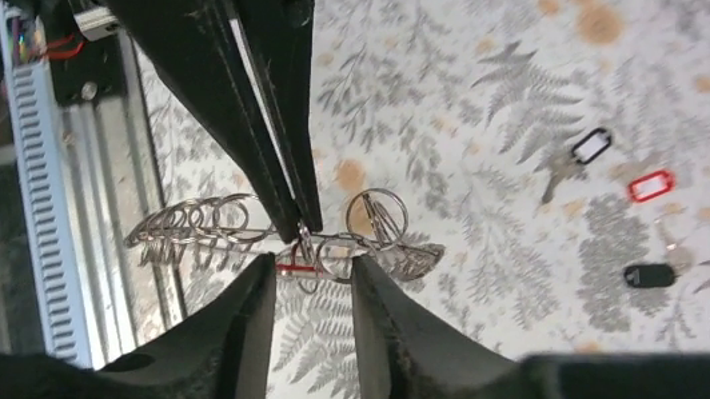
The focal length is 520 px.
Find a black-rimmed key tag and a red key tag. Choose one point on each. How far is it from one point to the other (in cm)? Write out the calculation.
Black-rimmed key tag: pixel (639, 275), depth ≈ 48.8 cm
Red key tag: pixel (654, 184), depth ≈ 50.3 cm
Offset in the image plane ≈ 8.9 cm
Depth offset = 50.3 - 48.8 = 1.5 cm
Distance = sqrt(offset in the image plane^2 + depth offset^2) = sqrt(8.9^2 + 1.5^2) = 9.0 cm
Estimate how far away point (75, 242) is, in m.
0.50
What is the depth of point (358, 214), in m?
0.50
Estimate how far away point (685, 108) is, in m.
0.52
